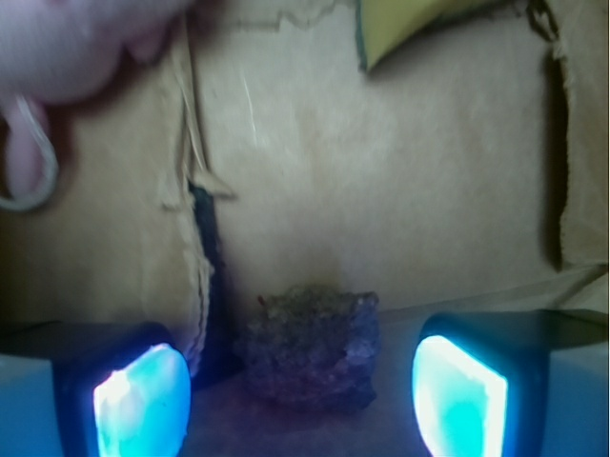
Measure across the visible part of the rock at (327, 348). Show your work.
Real span ≈ 3.4 cm
Opposite edges: (235, 346), (378, 350)
Span in the image = √((378 - 235)² + (350 - 346)²) = 143 px
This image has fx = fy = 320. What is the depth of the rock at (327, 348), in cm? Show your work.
Depth = focal length · real span / span in the image = 320 · 3.4 / 143 = 7.6 cm
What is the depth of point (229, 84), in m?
0.087
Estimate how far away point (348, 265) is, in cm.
9.4
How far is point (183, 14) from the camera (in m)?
0.079
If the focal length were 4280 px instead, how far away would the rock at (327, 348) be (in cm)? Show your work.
Depth = focal length · real span / span in the image = 4280 · 3.4 / 143 = 101.8 cm
